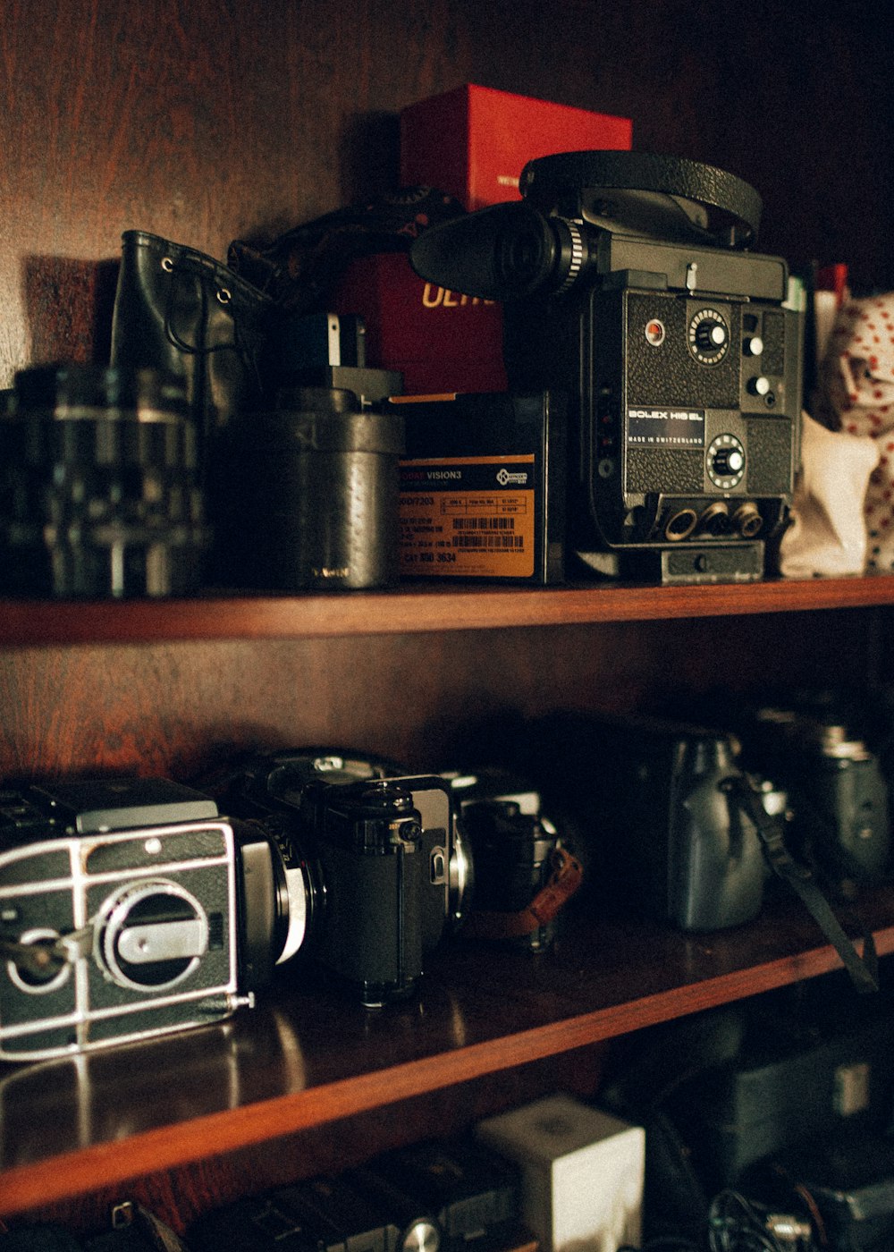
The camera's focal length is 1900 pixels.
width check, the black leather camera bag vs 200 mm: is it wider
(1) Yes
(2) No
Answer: 2
